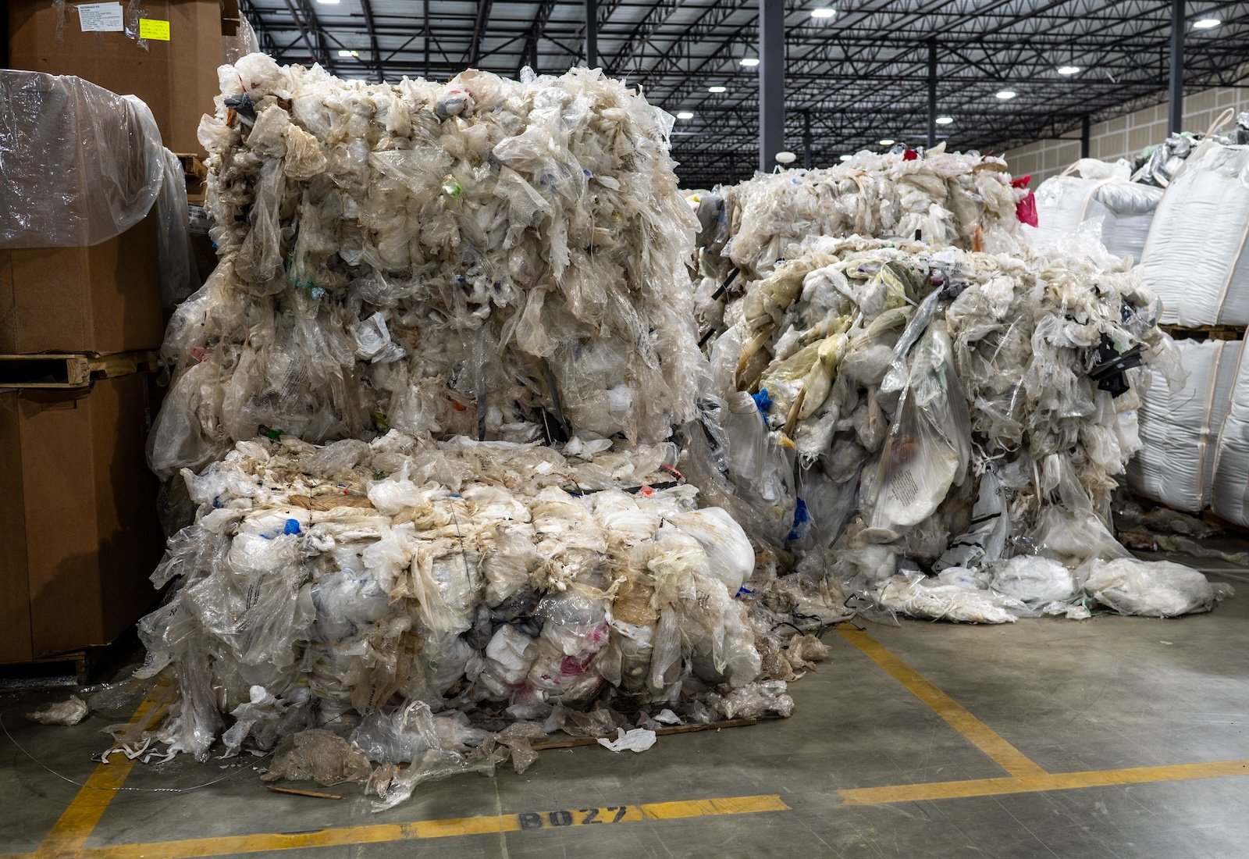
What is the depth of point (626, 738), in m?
3.455
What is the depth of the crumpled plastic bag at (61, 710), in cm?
372.1
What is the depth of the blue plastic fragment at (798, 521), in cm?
543.4
